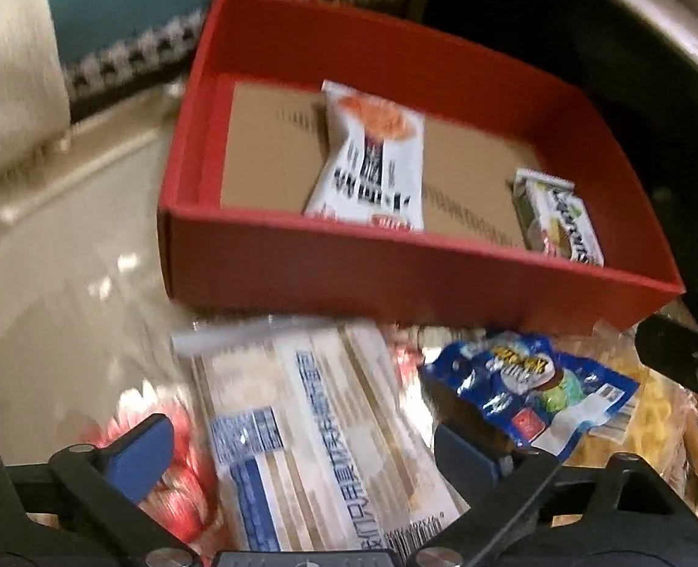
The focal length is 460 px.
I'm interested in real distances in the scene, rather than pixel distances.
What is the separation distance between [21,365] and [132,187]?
119 millimetres

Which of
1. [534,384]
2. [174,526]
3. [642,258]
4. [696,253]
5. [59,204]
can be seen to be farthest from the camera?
[696,253]

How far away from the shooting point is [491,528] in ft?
0.22

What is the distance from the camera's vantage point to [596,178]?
0.985 feet

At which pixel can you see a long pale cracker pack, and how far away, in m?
[308, 438], 0.175 m

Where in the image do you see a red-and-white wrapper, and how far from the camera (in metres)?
[179, 486], 0.176 metres

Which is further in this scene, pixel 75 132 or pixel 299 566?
pixel 75 132

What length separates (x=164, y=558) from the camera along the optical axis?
5.6 cm

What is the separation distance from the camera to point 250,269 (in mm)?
176

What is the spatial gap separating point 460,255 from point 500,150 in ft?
0.64

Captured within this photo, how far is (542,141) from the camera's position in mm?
353

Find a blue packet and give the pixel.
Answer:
[535, 389]

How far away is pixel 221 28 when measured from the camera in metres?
0.24

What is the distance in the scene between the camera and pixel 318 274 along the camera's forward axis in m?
0.18

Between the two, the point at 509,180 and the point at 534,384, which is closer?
the point at 534,384

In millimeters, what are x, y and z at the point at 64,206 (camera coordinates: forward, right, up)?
(229, -165, 49)

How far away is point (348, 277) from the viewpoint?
18.7 cm

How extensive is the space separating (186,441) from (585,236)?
0.913ft

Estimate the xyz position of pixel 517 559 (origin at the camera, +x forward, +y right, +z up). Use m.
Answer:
(0.056, 0.026, -0.040)
